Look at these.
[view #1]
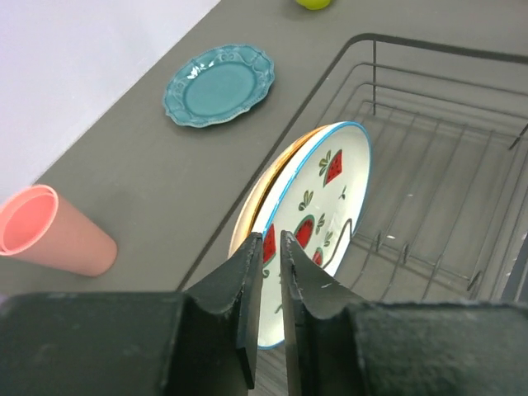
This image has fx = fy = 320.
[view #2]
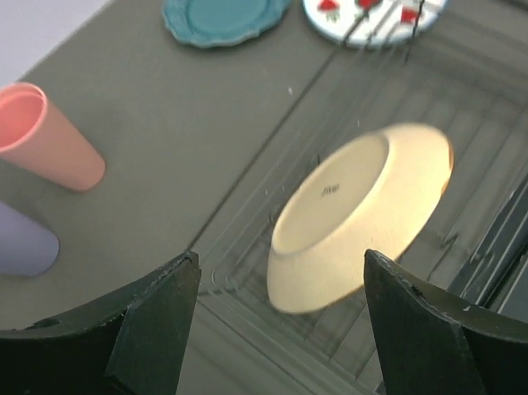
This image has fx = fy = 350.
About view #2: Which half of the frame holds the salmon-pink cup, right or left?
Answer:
Left.
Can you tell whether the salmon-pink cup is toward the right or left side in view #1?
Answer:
Left.
